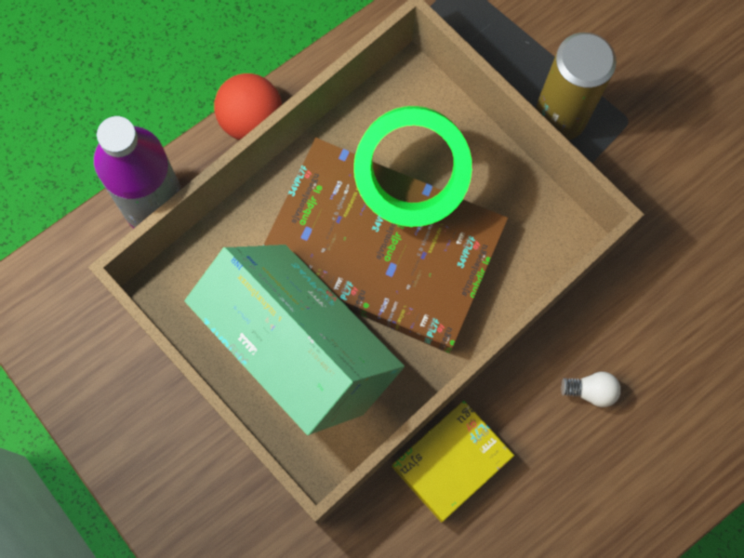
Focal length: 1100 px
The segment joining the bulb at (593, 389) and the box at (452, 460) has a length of 15 centimeters.
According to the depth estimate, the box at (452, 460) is 98 centimeters from the camera.
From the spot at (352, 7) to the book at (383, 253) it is 98 centimeters.
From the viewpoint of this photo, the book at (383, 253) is 103 centimeters away.
